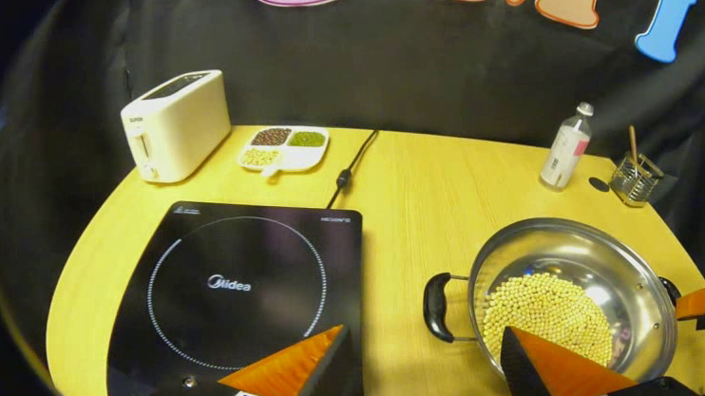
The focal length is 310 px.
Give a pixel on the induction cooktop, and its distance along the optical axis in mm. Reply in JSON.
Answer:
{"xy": [239, 294], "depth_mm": 260}

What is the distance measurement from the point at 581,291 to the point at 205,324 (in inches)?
15.95

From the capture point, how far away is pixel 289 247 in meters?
0.31

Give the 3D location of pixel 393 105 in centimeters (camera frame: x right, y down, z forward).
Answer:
(7.3, -20.3, 56.1)

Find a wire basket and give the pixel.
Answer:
(636, 179)

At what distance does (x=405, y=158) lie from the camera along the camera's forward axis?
53.8cm

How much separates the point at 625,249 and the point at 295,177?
494 millimetres

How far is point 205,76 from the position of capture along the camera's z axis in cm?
48.4

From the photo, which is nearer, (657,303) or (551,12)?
(657,303)

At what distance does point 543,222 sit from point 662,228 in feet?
1.35

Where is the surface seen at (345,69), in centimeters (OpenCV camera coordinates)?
(-2.5, -26.8, 52.2)

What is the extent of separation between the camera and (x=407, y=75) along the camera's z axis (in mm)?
512

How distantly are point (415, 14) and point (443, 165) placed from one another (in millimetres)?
316

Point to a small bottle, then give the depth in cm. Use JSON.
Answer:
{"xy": [567, 147], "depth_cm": 40.5}

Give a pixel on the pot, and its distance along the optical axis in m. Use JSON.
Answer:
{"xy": [572, 296], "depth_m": 0.265}

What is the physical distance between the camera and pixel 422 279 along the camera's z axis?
33.4 cm

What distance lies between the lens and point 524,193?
1.514 ft

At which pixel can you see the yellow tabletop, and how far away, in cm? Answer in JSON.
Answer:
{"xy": [410, 237], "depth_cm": 38.7}

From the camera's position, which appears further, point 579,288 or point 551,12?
point 551,12

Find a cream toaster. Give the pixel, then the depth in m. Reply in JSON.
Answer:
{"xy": [175, 123], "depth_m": 0.417}

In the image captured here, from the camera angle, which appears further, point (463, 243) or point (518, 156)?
point (518, 156)

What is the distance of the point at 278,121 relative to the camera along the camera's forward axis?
620 millimetres

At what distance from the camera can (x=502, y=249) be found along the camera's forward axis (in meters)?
0.29
